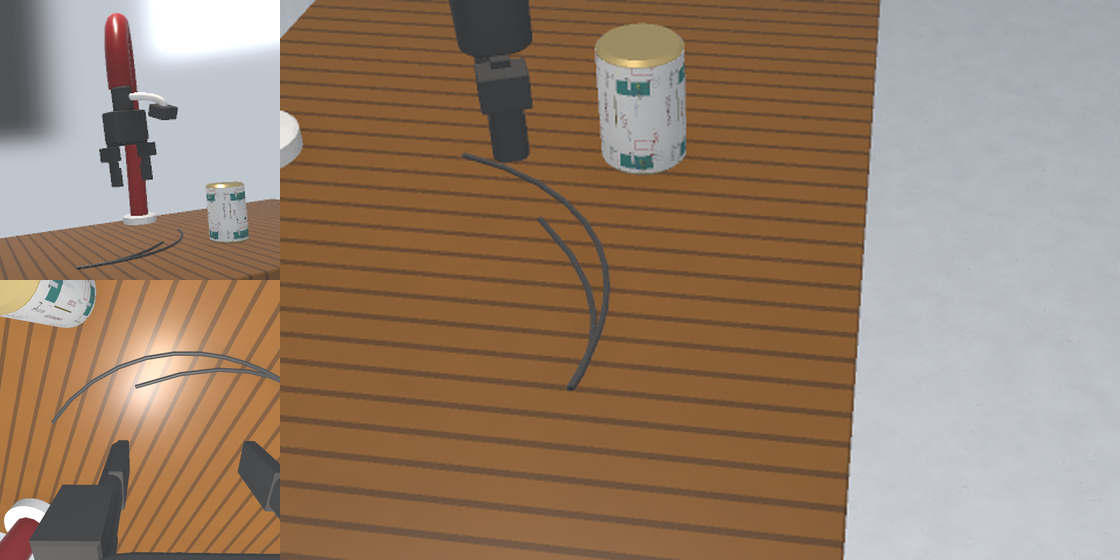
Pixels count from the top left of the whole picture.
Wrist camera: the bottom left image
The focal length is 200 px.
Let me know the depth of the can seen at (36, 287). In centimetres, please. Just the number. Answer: 12.1
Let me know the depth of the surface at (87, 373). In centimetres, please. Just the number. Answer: 24.4
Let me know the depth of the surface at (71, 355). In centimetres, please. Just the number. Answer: 23.8
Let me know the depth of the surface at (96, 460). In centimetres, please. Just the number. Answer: 29.0
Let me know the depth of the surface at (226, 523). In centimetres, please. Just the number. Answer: 30.9
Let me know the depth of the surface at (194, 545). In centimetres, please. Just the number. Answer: 33.3
